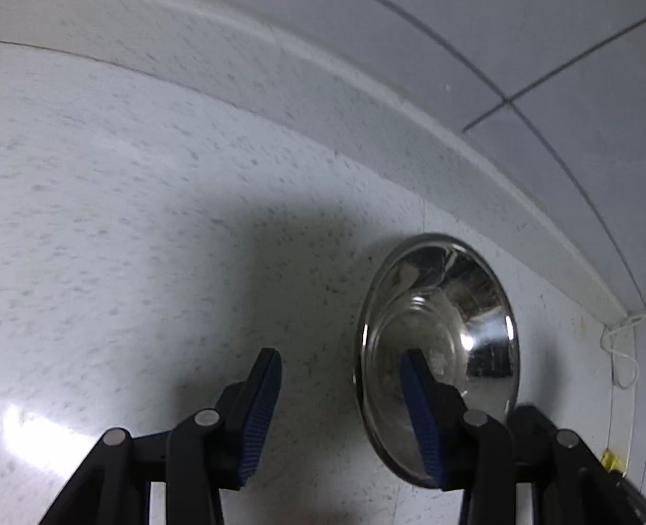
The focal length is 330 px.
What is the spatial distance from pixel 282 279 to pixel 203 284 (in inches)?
1.41

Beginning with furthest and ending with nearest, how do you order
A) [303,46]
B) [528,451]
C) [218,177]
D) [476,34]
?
[218,177]
[303,46]
[476,34]
[528,451]

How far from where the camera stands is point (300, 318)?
0.14m

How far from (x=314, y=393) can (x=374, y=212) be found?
0.10 m

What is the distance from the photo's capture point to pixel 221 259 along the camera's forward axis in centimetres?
13.5

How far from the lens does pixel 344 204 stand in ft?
0.57

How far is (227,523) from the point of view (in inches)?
3.93

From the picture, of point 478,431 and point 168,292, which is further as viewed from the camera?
point 168,292

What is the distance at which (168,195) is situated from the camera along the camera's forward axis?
130 millimetres

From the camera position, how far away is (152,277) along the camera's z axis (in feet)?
0.39

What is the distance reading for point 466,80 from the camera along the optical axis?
0.12 meters

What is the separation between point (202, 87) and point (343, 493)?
21.0cm

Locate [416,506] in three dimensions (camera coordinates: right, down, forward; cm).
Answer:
(5.2, 14.2, 14.3)

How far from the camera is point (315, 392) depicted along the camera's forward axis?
138 millimetres

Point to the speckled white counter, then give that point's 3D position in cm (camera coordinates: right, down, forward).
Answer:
(82,232), at (-10.0, -1.3, 10.7)

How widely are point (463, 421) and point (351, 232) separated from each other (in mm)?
117

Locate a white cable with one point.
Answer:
(637,369)

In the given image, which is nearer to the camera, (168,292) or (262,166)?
(168,292)

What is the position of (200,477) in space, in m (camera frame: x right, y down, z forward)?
(-0.027, 0.045, 0.054)
